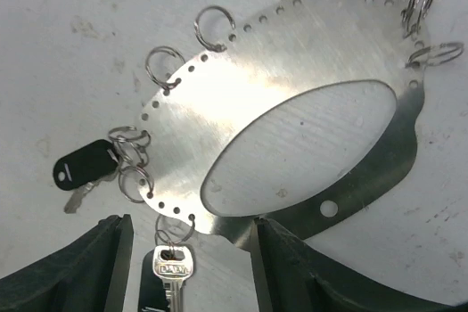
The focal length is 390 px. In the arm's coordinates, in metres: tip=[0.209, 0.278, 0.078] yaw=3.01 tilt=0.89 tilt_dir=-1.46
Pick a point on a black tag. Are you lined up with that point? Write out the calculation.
Black tag: pixel (151, 297)
Spot straight below the gripper: (228, 205)
Offset right in the picture ≈ -0.047 m
Offset up in the picture ≈ -0.056 m
Picture right, in the arm's axes = (cos(yaw), sin(yaw)) = (cos(3.01), sin(3.01)) = (-0.991, 0.131)
Picture up, in the arm's axes = (-sin(yaw), cos(yaw)) = (-0.131, -0.991)
Move = offset right × picture right + offset up × picture up = -0.047 × (-0.991, 0.131) + (-0.056) × (-0.131, -0.991) = (0.054, 0.049) m
Target = tip + move = (0.209, 0.278) + (0.054, 0.049) = (0.263, 0.327) m
Length of the move = √(0.054² + 0.049²) = 0.073 m
Lined up (within 0.02 m)? 0.073 ≥ 0.02, so no
